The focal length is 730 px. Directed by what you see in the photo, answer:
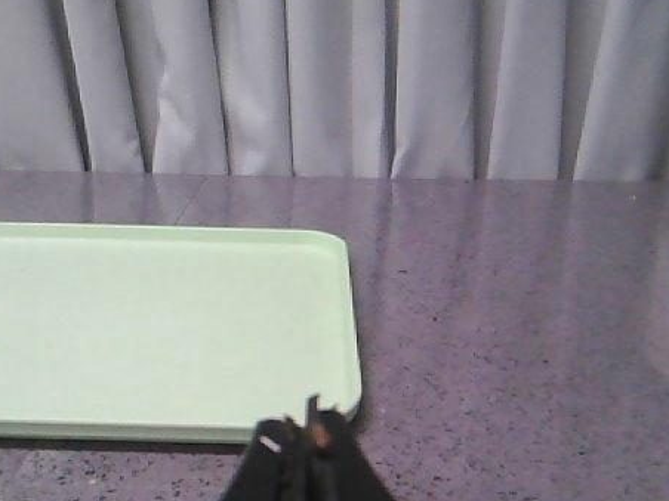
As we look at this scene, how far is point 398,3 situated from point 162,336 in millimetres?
447

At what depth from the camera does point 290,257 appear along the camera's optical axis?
0.51 m

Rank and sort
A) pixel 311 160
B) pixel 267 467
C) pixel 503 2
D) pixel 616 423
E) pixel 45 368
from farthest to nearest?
pixel 311 160
pixel 503 2
pixel 45 368
pixel 616 423
pixel 267 467

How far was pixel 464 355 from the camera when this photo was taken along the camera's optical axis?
383 mm

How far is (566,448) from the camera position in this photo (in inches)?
12.10

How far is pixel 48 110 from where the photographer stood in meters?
0.73

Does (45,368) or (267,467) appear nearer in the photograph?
(267,467)

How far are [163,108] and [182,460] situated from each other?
0.53 metres

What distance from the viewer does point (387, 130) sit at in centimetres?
74.6

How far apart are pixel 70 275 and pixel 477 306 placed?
0.26 meters

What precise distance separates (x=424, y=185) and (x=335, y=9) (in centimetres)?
18.9

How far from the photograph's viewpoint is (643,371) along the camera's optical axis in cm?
37.4

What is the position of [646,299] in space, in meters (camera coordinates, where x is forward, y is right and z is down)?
(0.466, 0.192, 0.031)

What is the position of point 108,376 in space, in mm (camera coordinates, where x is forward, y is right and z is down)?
(344, -109, 61)

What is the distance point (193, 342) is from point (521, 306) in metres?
0.20

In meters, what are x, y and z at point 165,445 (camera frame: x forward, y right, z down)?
(0.297, -0.070, 0.081)

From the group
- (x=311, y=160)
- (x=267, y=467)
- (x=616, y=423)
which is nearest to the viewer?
(x=267, y=467)

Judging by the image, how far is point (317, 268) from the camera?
1.627 feet

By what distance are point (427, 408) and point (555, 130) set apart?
1.595 ft

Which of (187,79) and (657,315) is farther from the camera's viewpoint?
(187,79)

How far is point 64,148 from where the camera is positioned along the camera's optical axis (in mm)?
750

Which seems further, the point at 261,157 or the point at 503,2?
the point at 261,157

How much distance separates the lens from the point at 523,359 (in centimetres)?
38.2
